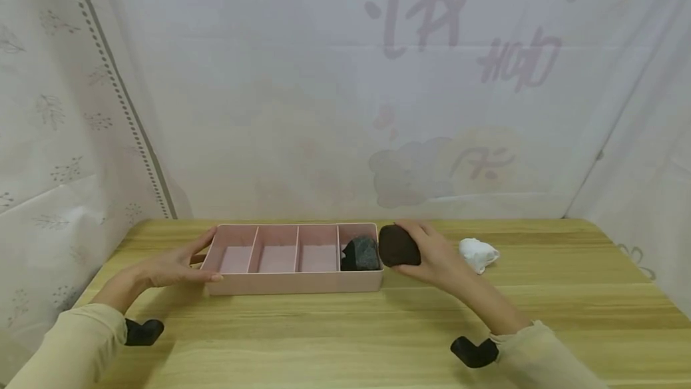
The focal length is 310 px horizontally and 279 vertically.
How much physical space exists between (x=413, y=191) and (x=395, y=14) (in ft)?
1.120

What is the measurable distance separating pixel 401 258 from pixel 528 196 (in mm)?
414

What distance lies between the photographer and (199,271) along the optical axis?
0.455 m

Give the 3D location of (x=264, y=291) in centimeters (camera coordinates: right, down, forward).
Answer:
(-13.6, 18.2, 52.4)

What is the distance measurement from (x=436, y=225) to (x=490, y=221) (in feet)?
0.416

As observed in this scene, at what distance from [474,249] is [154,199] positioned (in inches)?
24.50

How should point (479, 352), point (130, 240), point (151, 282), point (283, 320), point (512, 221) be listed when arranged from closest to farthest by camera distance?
point (479, 352) → point (151, 282) → point (283, 320) → point (130, 240) → point (512, 221)

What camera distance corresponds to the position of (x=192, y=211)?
0.639m

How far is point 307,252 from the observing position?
0.589m

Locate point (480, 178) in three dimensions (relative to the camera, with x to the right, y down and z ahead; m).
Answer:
(0.275, -0.035, 0.632)

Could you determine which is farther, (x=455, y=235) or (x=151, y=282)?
(x=455, y=235)

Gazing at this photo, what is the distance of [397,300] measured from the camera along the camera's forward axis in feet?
1.792

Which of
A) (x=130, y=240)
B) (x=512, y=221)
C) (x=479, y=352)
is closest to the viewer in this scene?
(x=479, y=352)

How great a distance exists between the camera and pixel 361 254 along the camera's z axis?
527 millimetres

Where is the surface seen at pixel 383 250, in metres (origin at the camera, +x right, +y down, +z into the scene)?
(0.055, 0.091, 0.453)

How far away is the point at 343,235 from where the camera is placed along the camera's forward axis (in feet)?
1.888

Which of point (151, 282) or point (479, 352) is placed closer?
point (479, 352)

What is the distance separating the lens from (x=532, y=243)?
64.2 centimetres

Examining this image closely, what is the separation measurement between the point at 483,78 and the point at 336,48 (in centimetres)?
24.6

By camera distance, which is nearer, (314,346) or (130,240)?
(314,346)

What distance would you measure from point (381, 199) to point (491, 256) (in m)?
0.233

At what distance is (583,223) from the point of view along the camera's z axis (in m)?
0.699

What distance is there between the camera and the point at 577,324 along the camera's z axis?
19.70 inches
